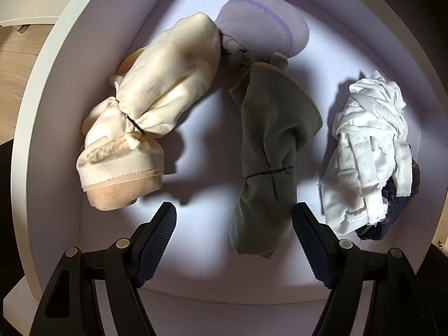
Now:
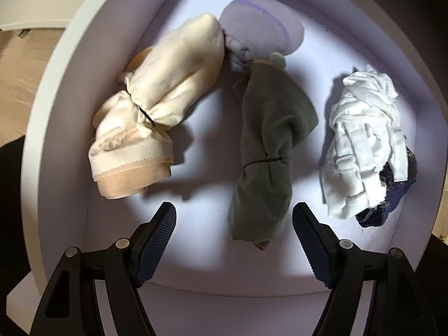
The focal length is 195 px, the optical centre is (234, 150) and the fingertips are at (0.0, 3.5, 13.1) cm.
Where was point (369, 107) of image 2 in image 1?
[376, 118]
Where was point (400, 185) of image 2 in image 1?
[402, 198]
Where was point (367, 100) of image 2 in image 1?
[374, 111]
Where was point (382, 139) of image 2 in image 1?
[388, 153]
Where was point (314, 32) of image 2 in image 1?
[320, 33]
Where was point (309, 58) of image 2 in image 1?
[313, 60]
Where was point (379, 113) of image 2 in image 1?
[386, 126]
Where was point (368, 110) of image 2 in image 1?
[375, 122]
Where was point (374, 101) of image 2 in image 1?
[381, 112]
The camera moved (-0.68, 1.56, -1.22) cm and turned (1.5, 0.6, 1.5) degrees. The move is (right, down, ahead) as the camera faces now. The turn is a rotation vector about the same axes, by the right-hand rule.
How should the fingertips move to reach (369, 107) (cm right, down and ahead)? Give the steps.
In image 1: (376, 118)
Lens distortion: too large to triangulate
Depth: about 17.2 cm
Right of the camera: about 14.9 cm
Down from the camera: about -4.8 cm
Offset = (right, down, depth) - fingertips = (14.9, -4.8, 17.2) - (0.0, 3.5, 13.1) = (14.9, -8.3, 4.1) cm
Is that point where the fingertips would close? no
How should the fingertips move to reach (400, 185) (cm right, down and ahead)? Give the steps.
In image 1: (402, 198)
Lens distortion: too large to triangulate
Depth: about 19.4 cm
Right of the camera: about 23.1 cm
Down from the camera: about 4.7 cm
Offset = (right, down, depth) - fingertips = (23.1, 4.7, 19.4) - (0.0, 3.5, 13.1) = (23.1, 1.2, 6.3) cm
Is that point where the fingertips would close? no
